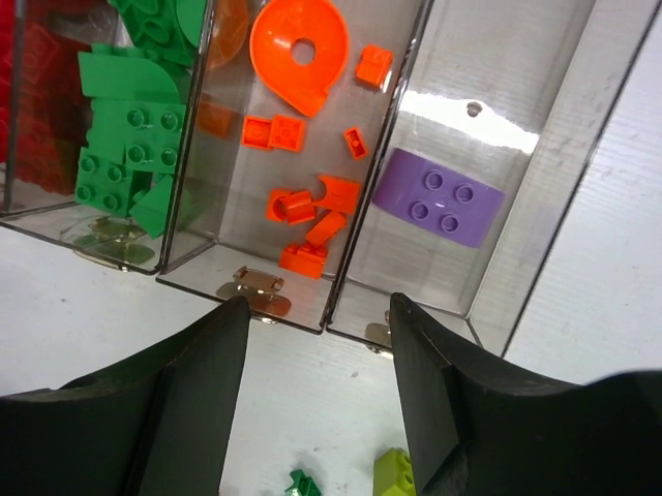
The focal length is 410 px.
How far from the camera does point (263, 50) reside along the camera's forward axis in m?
0.196

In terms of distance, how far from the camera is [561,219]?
6.33 inches

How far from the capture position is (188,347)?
0.095 metres

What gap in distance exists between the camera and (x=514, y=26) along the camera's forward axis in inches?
7.77

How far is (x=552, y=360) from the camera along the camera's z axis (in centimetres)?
23.8

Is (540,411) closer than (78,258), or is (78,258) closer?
(540,411)

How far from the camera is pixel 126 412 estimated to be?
62mm

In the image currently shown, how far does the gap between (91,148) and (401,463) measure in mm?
252

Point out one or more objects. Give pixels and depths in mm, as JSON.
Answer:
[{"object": "purple brick", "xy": [440, 196], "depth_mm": 200}]

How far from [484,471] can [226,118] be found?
184mm

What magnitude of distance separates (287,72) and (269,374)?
17.9 centimetres

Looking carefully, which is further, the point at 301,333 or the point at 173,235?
the point at 301,333

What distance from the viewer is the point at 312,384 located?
261 millimetres

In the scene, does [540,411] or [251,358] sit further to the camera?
[251,358]

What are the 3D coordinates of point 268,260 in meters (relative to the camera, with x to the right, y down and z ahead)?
(-0.038, 0.006, 0.240)

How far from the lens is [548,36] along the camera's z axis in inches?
7.75

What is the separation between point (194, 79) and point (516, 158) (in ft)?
0.527

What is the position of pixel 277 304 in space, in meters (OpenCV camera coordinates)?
(-0.026, 0.025, 0.190)
